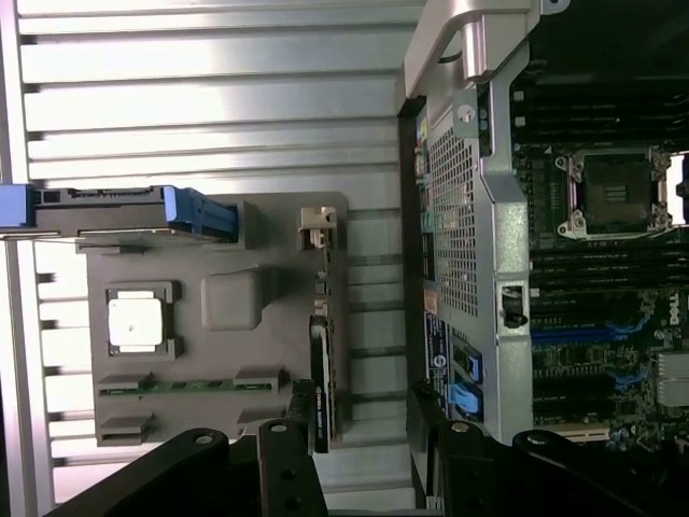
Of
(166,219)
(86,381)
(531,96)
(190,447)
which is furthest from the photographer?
(86,381)

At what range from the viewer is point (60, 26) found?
354 mm

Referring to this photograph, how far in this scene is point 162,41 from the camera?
0.355 m

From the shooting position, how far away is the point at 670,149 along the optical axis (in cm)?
34.7

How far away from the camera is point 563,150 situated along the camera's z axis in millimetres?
346

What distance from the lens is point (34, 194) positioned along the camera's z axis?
0.665 ft

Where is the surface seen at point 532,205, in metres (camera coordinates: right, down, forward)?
(0.155, -0.048, 0.347)

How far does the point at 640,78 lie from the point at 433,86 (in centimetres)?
18.9

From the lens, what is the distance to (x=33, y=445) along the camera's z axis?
364 millimetres

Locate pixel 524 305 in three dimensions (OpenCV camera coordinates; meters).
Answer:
(0.085, 0.020, 0.199)

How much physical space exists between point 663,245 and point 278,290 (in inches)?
12.83

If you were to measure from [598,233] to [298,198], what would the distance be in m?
0.251

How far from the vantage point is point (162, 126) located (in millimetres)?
359

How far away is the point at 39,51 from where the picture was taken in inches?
13.97

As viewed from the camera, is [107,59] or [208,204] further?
[107,59]

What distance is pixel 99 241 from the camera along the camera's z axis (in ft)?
0.950

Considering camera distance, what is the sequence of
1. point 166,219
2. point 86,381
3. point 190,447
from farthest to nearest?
point 86,381, point 166,219, point 190,447

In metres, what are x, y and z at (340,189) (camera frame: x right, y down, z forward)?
(-0.002, -0.064, 0.363)

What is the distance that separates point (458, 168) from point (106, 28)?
1.057 ft

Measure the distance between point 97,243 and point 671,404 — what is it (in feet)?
1.545

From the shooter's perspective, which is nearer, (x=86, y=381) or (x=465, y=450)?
(x=465, y=450)

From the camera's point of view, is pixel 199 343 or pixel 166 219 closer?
pixel 166 219

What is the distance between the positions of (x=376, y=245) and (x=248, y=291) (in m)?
0.170
